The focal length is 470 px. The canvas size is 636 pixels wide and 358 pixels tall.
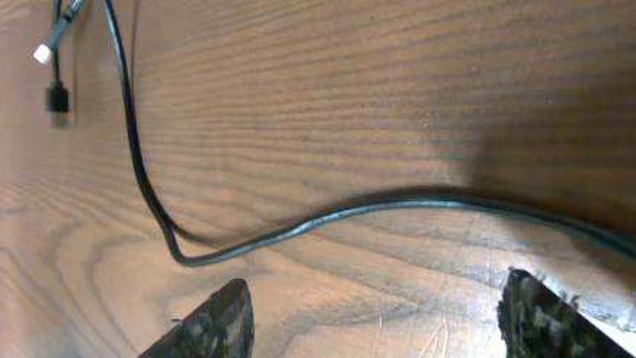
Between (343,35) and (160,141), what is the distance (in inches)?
5.68

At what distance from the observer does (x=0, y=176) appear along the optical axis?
549 mm

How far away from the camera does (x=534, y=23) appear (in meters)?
0.112

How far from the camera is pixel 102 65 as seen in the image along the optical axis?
0.322 meters

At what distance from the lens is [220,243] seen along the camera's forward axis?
0.225 metres

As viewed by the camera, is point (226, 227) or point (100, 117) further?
point (100, 117)

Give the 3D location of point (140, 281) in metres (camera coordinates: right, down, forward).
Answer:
(-0.104, 0.060, 0.293)

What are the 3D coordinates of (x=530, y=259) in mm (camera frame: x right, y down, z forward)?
(55, 21, 117)

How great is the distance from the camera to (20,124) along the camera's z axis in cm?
48.1

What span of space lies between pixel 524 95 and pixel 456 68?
2.2 cm

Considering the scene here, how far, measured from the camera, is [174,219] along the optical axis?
257 mm

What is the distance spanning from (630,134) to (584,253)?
30mm

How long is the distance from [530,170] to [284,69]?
10.6 cm

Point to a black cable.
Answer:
(386, 207)

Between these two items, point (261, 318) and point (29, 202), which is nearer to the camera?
point (261, 318)

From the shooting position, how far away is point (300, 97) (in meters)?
0.179

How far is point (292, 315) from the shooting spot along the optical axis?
0.620 ft

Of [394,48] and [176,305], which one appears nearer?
[394,48]
